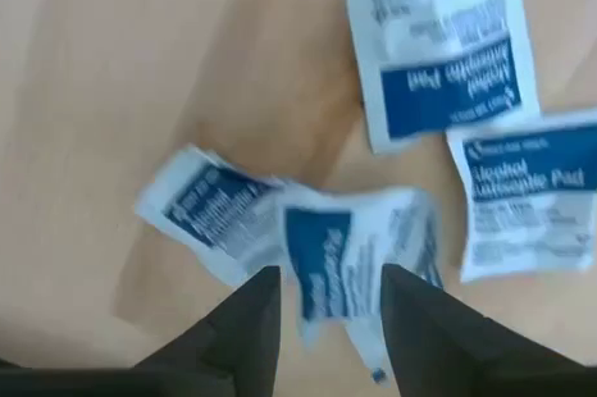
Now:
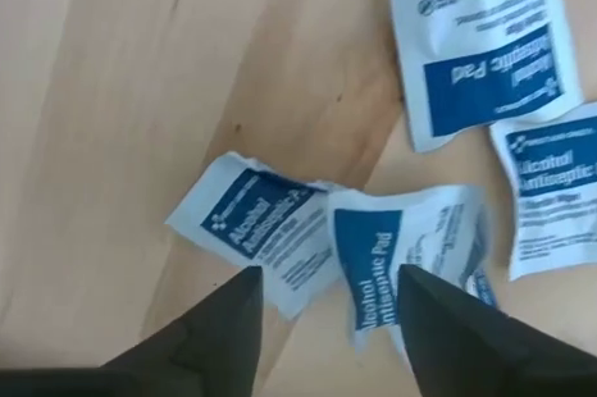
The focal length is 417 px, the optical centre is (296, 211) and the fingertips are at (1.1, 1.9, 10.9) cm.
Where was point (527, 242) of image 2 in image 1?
[480, 246]
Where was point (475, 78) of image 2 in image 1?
[432, 86]
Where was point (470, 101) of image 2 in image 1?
[427, 107]
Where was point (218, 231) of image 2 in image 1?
[181, 220]
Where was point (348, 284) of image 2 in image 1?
[297, 277]
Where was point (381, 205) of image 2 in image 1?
[332, 206]
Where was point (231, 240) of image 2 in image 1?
[193, 229]
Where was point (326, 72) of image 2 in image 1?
[287, 72]
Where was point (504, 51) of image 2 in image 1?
[460, 60]
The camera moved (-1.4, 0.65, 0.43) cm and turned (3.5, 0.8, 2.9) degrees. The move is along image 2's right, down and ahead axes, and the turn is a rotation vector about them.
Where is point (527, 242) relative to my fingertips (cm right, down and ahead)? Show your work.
Match in image 1: (480, 246)
Lens distortion: small
With the camera's turn undone = (480, 246) rotated by (-3.5, -0.8, -2.9) degrees = (476, 262)
Disparity in x = 476 − 527 = -51 px
Pixels from centre = 476 − 296 = 180 px
Depth = (focal length × move right − pixels from centre × move ahead) / disparity = (417 × (-1.4) − 180 × 0.43) / (-51) = (-583.8 − 77.4) / (-51) = -661.2 / (-51) = 13.0 cm
Right of the camera = (x − centre x) × depth / focal length = (527 − 296) × 13.0 / 417 = 7.2 cm
Down from the camera = (y − centre y) × depth / focal length = (242 − 211) × 13.0 / 417 = 1.0 cm
Offset = (right, down, depth) − fingertips = (7.2, 1.0, 13.0) − (1.1, 1.9, 10.9) = (6.1, -0.9, 2.1) cm
Between the fingers? no
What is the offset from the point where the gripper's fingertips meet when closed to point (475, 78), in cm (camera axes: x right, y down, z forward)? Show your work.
Match in image 1: (432, 86)
Lens distortion: small
With the camera's turn undone = (432, 86) rotated by (-3.5, -0.8, -2.9) degrees = (418, 107)
Disparity in x = 418 − 475 = -57 px
Pixels from centre = 418 − 296 = 122 px
Depth = (focal length × move right − pixels from centre × move ahead) / disparity = (417 × (-1.4) − 122 × 0.43) / (-57) = (-583.8 − 52.46) / (-57) = -636.26 / (-57) = 11.2 cm
Right of the camera = (x − centre x) × depth / focal length = (475 − 296) × 11.2 / 417 = 4.8 cm
Down from the camera = (y − centre y) × depth / focal length = (78 − 211) × 11.2 / 417 = -3.6 cm
Offset = (right, down, depth) − fingertips = (4.8, -3.6, 11.2) − (1.1, 1.9, 10.9) = (3.7, -5.5, 0.3) cm
Between the fingers? no
